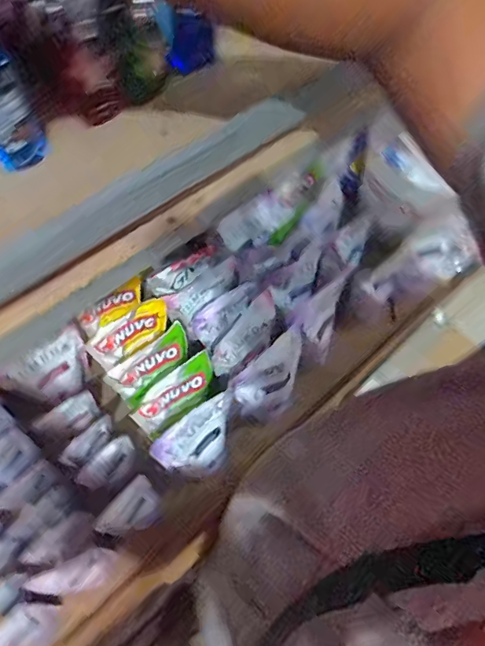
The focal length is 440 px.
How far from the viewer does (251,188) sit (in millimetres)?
720

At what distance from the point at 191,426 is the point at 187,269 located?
265 millimetres

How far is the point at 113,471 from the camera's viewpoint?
0.629m

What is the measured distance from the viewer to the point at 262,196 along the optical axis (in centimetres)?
73.8

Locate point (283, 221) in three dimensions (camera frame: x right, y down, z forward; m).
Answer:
(0.075, -0.190, 0.811)

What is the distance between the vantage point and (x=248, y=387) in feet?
2.148

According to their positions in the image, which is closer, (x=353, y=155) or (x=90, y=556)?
(x=90, y=556)

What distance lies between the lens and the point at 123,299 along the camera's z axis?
2.239ft

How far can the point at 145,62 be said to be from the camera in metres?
0.403

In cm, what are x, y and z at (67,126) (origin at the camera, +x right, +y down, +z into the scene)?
(-17.8, -20.0, 43.0)

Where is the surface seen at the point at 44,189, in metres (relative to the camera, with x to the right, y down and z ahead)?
(-0.213, -0.144, 0.454)

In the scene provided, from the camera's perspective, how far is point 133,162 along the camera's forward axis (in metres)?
0.464

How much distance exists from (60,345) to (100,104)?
34.8 cm

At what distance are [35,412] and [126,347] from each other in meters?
0.174

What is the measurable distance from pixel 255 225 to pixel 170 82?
0.362 metres

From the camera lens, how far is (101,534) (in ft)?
1.945

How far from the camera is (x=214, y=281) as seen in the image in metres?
0.729

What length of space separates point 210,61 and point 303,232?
41.8 centimetres

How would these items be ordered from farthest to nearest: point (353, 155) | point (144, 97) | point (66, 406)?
1. point (353, 155)
2. point (66, 406)
3. point (144, 97)

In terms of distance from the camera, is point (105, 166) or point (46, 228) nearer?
point (46, 228)

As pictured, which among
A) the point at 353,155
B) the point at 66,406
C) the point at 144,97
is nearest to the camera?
the point at 144,97
